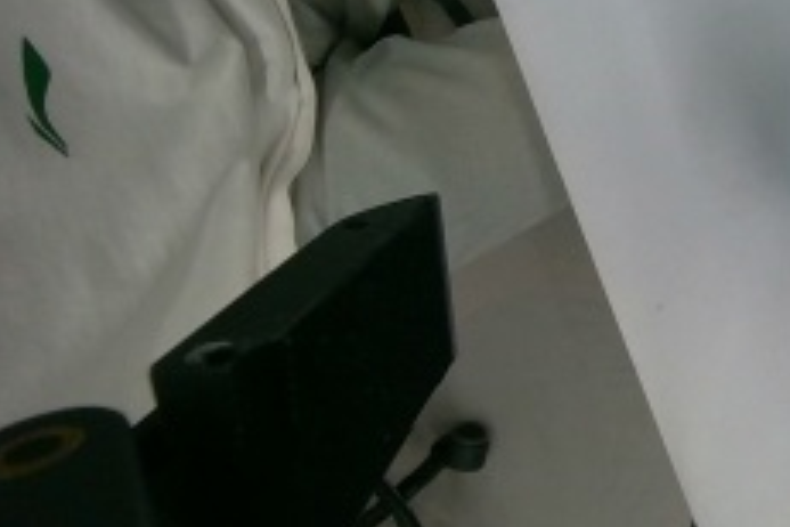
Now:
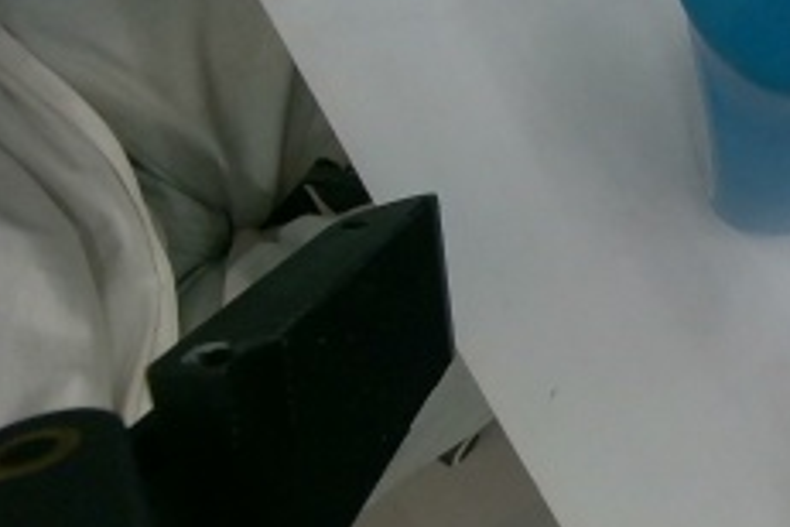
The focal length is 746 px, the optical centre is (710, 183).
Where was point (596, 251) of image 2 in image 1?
[713, 209]
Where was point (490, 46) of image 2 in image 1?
[660, 19]
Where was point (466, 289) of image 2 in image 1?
[607, 215]
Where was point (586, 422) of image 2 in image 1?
[679, 332]
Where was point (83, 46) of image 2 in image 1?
out of view
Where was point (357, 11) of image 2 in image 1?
out of view
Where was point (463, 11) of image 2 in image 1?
out of view
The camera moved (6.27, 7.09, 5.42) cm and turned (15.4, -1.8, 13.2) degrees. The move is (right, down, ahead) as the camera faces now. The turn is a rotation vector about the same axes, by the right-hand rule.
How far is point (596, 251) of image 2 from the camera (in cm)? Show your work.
In image 1: (713, 209)
Lens distortion: small
With the camera's turn undone = (713, 209) rotated by (-15.4, 1.8, -13.2) degrees = (767, 411)
Disparity in x = 767 - 596 = 171 px
Pixels from centre = 767 - 710 = 57 px
Depth = (focal length · move right - pixels from centre · move ahead) / disparity = (746 · 6.27 - 57 · 5.42) / 171 = (4677.42 - 308.94) / 171 = 4368.48 / 171 = 25.5 cm
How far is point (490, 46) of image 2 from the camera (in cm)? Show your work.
In image 1: (660, 19)
Lens distortion: small
With the camera's turn undone = (660, 19) rotated by (-15.4, 1.8, -13.2) degrees = (672, 233)
Disparity in y = 233 - 46 = 187 px
Pixels from centre = 233 - 183 = 50 px
Depth = (focal length · move down - pixels from centre · move ahead) / disparity = (746 · 7.09 - 50 · 5.42) / 187 = (5289.14 - 271) / 187 = 5018.14 / 187 = 26.8 cm
